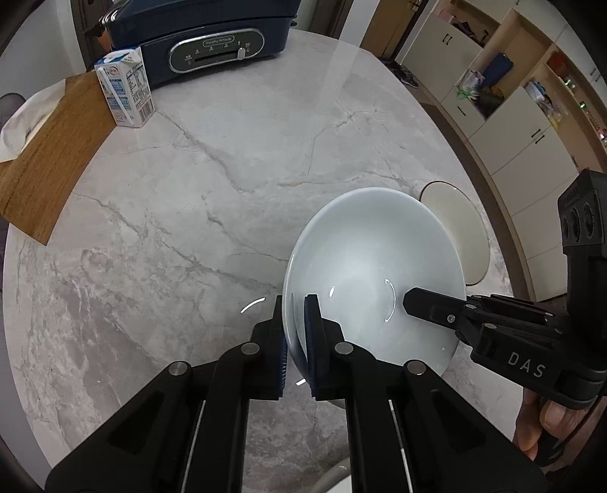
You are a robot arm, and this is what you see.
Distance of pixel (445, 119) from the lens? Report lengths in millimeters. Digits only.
1921
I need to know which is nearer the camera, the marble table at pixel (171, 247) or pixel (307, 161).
marble table at pixel (171, 247)
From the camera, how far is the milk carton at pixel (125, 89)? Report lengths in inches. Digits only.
7
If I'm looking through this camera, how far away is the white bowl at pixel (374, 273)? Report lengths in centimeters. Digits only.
16
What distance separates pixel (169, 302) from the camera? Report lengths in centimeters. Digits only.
19
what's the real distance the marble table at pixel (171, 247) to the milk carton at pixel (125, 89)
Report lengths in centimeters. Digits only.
20
